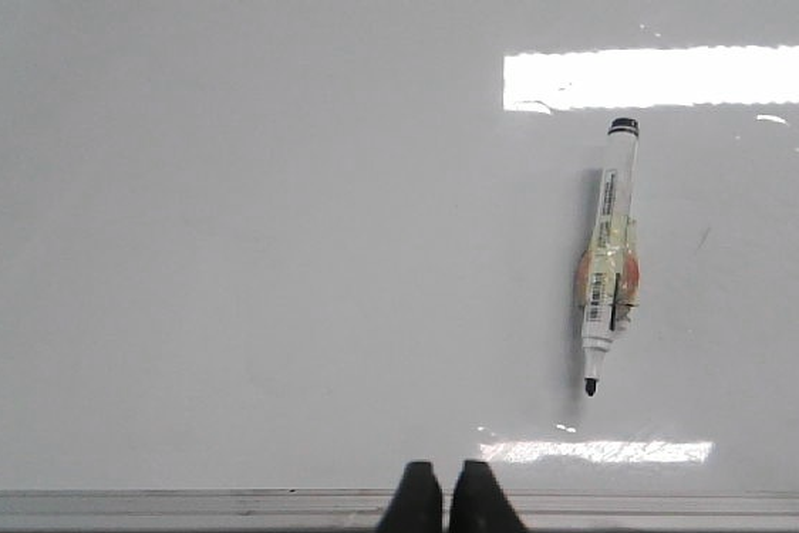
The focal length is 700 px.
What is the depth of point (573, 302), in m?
0.35
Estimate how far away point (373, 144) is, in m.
0.37
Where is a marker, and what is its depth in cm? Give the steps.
Location: (612, 273)
Opposite edges: (605, 352), (623, 118)
Apparent size = sqrt((623 - 605)^2 + (352 - 118)^2) = 235 px
True size: about 11.7 cm
Distance = focal length * true size / apparent size = 700 * 11.7 / 235 = 34.9 cm
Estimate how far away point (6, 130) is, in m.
0.37
